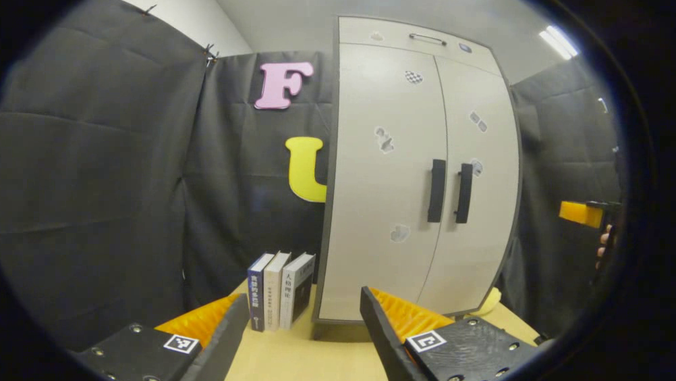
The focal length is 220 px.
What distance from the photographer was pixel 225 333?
0.278ft

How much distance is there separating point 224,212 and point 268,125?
0.52 meters

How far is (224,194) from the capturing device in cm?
90.4

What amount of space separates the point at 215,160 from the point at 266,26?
222.3cm

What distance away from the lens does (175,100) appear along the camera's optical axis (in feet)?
2.33

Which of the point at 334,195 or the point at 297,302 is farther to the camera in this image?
the point at 297,302

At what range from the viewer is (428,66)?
1.517ft

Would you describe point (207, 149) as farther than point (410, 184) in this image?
Yes

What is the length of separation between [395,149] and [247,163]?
2.395 feet

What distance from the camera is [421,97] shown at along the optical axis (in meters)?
0.46

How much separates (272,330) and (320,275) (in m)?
0.33

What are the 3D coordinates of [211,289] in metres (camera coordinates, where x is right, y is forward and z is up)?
(-0.640, 0.878, -0.605)

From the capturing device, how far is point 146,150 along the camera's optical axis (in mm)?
583

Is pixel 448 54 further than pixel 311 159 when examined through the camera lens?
No

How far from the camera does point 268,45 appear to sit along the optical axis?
2.16 m

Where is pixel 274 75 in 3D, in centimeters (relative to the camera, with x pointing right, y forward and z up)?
(-32.3, 99.5, 71.9)

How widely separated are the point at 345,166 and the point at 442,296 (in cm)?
48.8

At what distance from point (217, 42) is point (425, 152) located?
2.12 metres

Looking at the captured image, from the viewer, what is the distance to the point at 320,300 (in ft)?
1.59

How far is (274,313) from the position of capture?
531mm

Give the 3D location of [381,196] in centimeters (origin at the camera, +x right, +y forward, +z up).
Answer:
(9.7, 47.0, -1.6)
